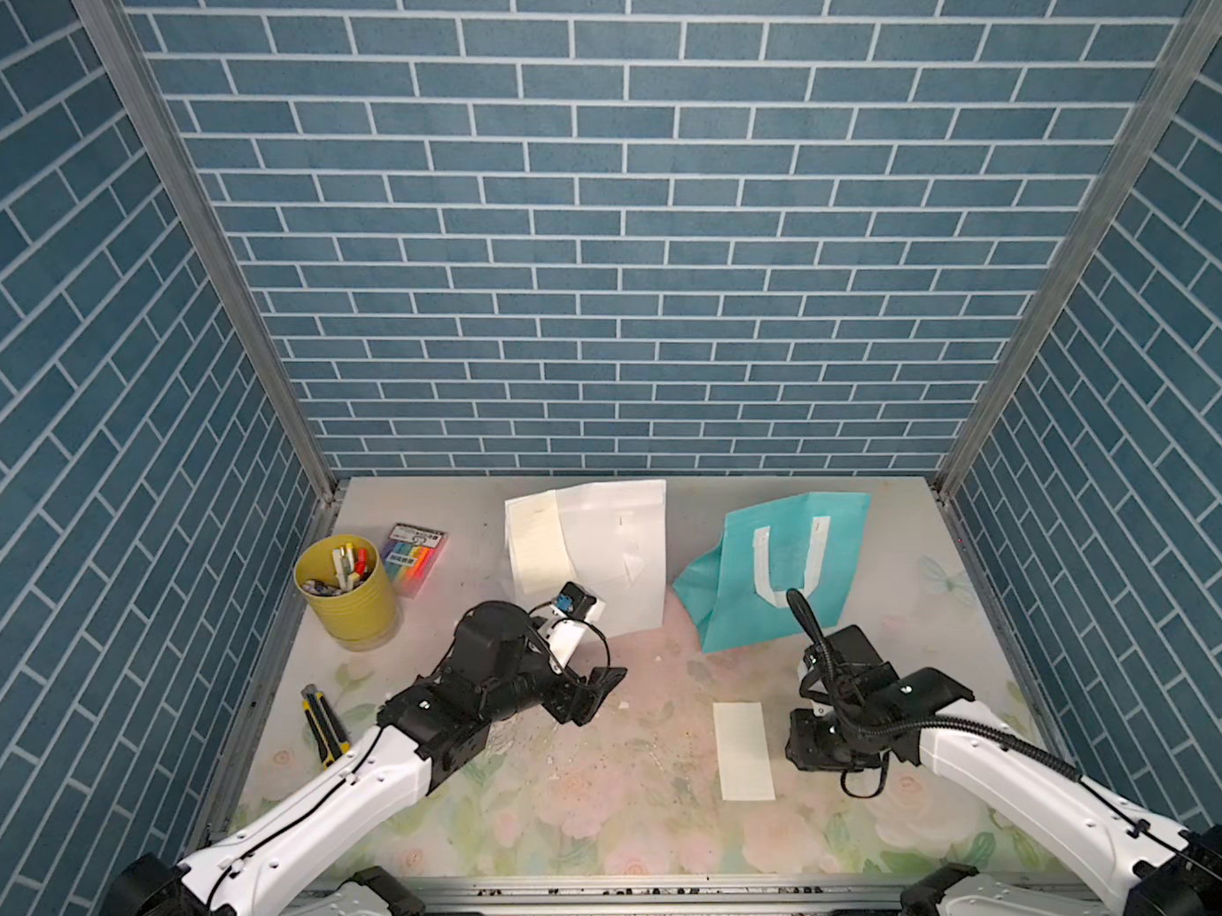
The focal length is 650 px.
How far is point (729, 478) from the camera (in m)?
1.254
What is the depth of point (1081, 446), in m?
0.929
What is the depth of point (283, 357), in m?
1.053
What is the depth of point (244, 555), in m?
1.001
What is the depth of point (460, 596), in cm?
107.2
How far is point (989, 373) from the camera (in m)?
1.093
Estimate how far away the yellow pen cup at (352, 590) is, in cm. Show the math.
Endpoints: (314, 538), (390, 641)
Physical span ≈ 18.9 cm
Apparent span = √((390 − 314)² + (641 − 538)²) = 128 px
Distance = focal length × physical span / apparent span = 650 × 18.9 / 128 = 96.0 cm
